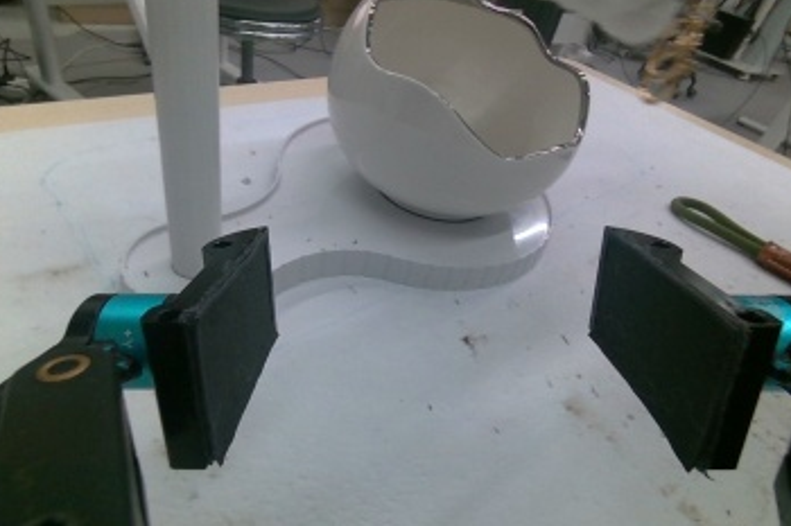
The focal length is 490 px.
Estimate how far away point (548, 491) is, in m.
0.174
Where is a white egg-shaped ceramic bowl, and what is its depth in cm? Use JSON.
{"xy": [448, 53], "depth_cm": 29.6}
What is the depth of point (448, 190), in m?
0.231
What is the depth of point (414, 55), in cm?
29.5
